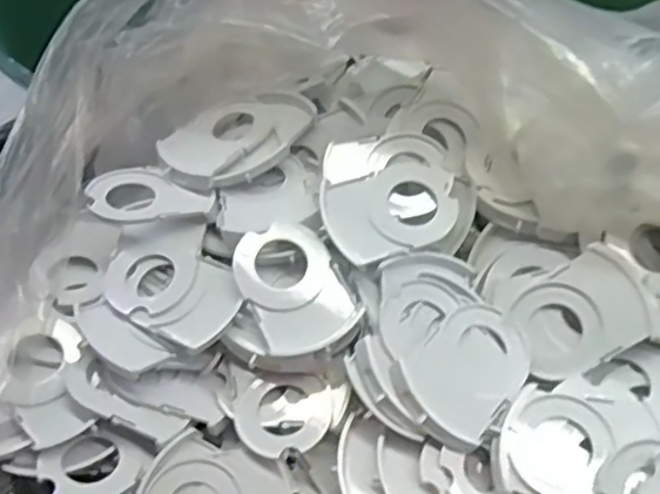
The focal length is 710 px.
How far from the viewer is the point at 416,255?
0.407 m

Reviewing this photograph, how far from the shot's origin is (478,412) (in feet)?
1.219

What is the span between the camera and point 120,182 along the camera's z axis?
448 millimetres

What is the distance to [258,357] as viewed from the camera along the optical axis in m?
0.391

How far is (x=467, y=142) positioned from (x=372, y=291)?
0.387ft

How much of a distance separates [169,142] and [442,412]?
0.809ft

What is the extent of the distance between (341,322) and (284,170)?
115 millimetres

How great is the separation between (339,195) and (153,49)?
0.141 m

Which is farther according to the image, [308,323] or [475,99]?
[475,99]

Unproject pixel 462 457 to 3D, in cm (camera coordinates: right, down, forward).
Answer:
(6.9, 10.9, 37.0)

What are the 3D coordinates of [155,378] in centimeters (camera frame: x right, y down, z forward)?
(-10.0, 7.5, 40.7)

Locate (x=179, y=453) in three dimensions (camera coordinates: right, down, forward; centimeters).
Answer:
(-8.2, 11.2, 38.7)

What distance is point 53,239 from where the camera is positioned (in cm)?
45.9

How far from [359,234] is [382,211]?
2.1 centimetres

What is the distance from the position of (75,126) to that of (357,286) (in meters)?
0.219

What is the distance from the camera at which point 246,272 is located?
1.302 feet

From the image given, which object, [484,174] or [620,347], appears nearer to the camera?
[620,347]

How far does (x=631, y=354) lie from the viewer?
386 millimetres

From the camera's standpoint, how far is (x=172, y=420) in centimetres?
39.2

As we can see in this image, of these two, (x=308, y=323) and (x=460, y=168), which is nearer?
(x=308, y=323)

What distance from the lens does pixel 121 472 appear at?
38.4 cm
